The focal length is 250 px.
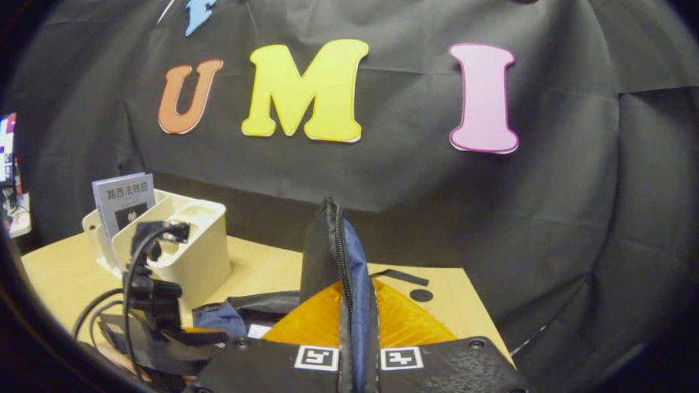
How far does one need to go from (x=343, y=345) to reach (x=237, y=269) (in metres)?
0.580

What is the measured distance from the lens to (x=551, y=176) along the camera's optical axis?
45.9cm

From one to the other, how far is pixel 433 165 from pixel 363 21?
47.2cm

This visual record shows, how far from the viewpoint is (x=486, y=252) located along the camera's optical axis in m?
0.570

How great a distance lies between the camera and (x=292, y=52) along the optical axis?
0.574 metres

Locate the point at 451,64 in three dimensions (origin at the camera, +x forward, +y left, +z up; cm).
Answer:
(48.2, -23.8, 35.0)

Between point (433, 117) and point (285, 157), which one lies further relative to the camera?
point (285, 157)

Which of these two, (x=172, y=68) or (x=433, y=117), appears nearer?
(x=433, y=117)

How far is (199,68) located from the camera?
648 mm

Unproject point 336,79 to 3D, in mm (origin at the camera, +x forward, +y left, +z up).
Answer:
(563, 32, 326)

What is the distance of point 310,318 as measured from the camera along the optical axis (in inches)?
3.82

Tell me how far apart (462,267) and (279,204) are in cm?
53.5

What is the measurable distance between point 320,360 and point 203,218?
0.502 m

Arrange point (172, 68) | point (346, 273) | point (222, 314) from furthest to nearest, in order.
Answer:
1. point (172, 68)
2. point (222, 314)
3. point (346, 273)

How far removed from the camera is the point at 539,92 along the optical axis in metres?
0.421

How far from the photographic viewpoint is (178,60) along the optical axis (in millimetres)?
662

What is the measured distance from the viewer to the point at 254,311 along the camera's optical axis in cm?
36.6

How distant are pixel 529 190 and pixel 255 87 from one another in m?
0.781

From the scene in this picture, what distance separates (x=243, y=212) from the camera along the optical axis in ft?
2.269

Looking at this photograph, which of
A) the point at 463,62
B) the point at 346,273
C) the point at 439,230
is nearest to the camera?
the point at 346,273

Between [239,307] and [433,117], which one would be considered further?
[433,117]

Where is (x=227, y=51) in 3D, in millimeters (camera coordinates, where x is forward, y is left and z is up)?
(617, 398, 528)

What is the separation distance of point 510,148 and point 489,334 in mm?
445
